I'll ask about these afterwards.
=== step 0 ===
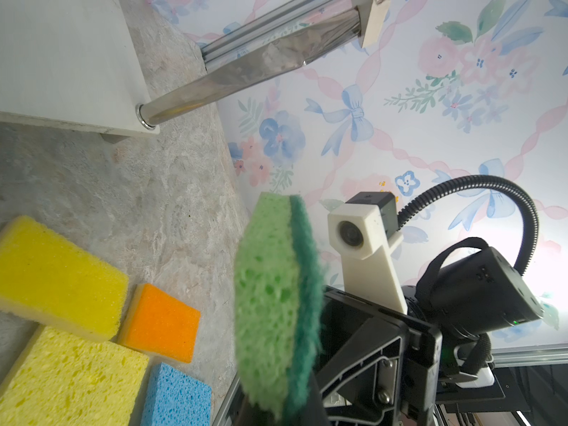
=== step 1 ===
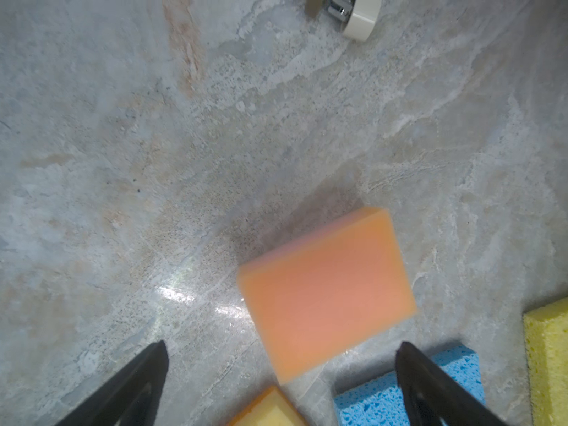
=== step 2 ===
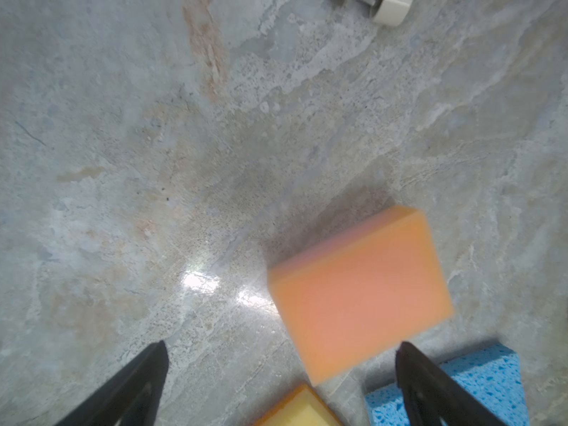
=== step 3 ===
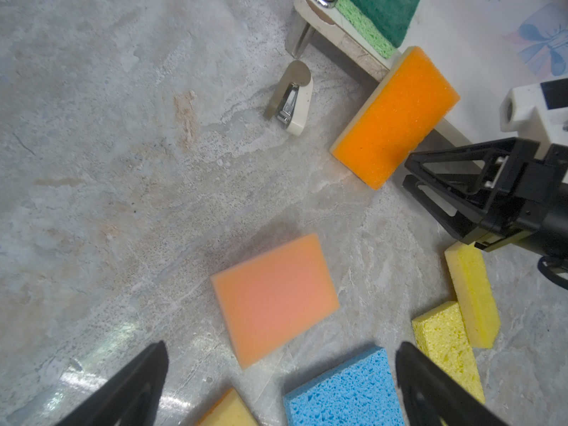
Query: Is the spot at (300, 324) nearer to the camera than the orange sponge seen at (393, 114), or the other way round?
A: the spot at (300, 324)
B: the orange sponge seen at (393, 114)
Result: A
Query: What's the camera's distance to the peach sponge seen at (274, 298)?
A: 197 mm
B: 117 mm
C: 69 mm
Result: A
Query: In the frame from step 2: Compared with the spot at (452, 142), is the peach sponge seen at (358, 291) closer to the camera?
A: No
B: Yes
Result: B
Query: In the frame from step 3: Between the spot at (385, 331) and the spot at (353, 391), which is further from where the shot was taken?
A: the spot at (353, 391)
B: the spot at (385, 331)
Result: B
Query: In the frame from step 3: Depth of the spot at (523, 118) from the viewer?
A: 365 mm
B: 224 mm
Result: B
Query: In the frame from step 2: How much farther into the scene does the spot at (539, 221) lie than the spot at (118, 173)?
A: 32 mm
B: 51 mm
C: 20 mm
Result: A
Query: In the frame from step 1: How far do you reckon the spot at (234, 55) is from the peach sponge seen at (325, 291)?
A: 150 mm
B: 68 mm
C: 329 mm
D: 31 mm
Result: A
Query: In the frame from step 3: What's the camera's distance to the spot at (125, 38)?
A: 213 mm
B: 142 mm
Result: A
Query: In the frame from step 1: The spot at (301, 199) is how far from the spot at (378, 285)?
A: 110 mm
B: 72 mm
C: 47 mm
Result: B
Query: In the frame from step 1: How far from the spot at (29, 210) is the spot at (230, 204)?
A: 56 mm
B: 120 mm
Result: B
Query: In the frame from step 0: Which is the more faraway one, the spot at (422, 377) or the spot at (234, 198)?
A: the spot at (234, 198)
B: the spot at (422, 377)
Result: A
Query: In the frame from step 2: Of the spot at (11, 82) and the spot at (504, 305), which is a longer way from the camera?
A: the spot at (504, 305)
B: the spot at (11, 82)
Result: A
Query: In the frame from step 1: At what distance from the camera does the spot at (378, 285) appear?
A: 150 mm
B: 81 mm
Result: A
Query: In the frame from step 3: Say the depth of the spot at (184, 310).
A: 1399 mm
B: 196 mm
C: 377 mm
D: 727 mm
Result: B
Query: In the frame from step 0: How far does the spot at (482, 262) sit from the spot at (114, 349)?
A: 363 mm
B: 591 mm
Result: A
